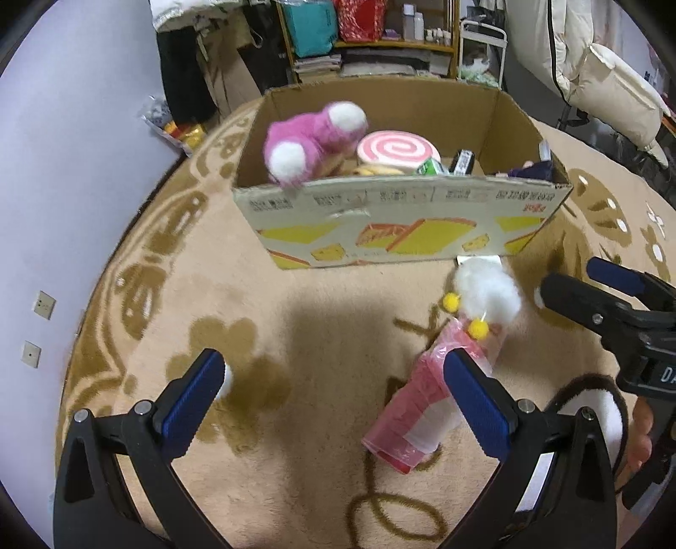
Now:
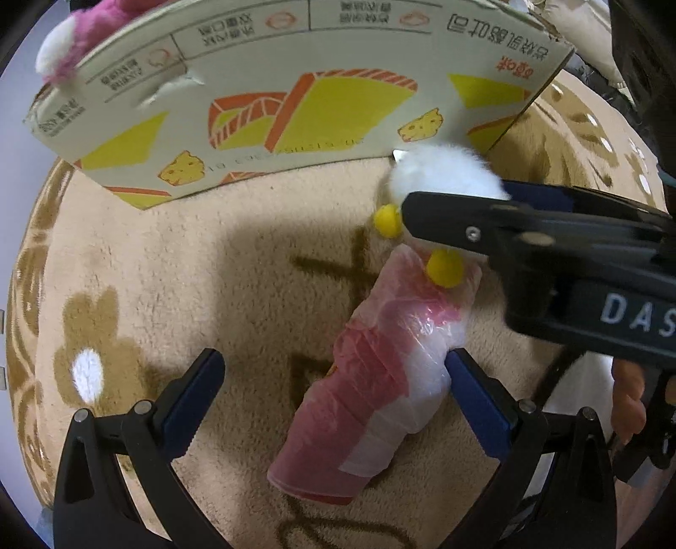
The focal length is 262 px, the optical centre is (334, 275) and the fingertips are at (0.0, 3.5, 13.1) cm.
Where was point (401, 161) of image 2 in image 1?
[461, 265]
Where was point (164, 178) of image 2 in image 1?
[313, 255]
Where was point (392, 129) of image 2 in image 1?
[459, 244]
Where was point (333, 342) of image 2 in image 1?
[412, 369]
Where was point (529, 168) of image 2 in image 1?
[547, 261]
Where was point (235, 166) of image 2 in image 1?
[363, 256]
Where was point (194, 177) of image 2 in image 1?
[333, 258]
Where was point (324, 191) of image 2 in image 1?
[414, 279]
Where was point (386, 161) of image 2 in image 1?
[452, 262]
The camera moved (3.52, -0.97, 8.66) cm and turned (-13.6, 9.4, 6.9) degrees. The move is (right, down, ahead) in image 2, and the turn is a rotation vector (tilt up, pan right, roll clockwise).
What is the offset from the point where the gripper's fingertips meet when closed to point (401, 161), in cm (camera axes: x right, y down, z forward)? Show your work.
In image 1: (461, 265)
Lens distortion: too large to triangulate
Estimated depth ≈ 11.1 cm
Right of the camera ≈ 3.1 cm
Down from the camera ≈ -5.3 cm
Offset = (right, down, depth) - fingertips = (3.1, -5.3, 11.1) - (0.0, 3.5, 13.1) = (3.1, -8.8, -2.0) cm
Between the fingers? no
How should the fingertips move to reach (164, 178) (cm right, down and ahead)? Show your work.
In image 1: (313, 255)
Lens distortion: too large to triangulate
Estimated depth ≈ 11.1 cm
Right of the camera ≈ -9.1 cm
Down from the camera ≈ -5.2 cm
Offset = (right, down, depth) - fingertips = (-9.1, -5.2, 11.1) - (0.0, 3.5, 13.1) = (-9.1, -8.7, -2.0) cm
Between the fingers? no
